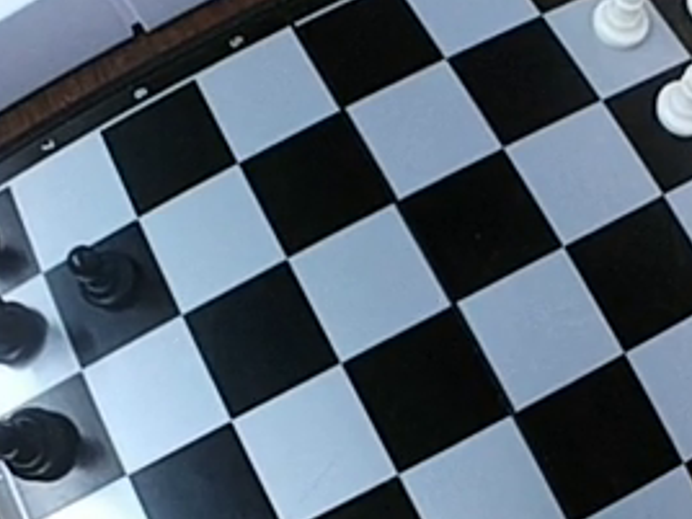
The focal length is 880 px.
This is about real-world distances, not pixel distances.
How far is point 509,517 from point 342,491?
0.137 ft

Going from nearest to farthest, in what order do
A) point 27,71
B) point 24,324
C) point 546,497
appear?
1. point 546,497
2. point 24,324
3. point 27,71

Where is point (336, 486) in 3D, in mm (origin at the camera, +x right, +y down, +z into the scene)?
(-2, 56, 211)

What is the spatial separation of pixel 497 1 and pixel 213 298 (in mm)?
117

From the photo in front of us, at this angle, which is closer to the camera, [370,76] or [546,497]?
[546,497]

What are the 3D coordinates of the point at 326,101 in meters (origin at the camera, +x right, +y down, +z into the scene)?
(-0.005, -0.044, 0.242)

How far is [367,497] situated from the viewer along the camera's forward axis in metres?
0.21

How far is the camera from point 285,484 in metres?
0.21

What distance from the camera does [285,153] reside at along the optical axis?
23.9 cm

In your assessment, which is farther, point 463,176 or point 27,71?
point 27,71

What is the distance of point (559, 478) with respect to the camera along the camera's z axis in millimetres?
206

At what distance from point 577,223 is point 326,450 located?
0.09m

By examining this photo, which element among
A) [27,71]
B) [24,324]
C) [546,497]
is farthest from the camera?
[27,71]

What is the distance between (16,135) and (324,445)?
0.13 metres

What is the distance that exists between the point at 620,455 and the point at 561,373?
0.03m

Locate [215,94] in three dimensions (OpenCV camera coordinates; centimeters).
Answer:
(-3.7, -4.8, 24.7)

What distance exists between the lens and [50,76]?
0.884 ft

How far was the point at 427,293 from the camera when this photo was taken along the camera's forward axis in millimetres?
223

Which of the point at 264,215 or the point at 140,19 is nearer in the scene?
the point at 264,215

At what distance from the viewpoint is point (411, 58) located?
24.3 cm

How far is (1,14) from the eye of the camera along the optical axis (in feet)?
0.77

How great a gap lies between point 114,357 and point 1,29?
103mm

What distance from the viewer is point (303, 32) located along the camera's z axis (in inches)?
9.83
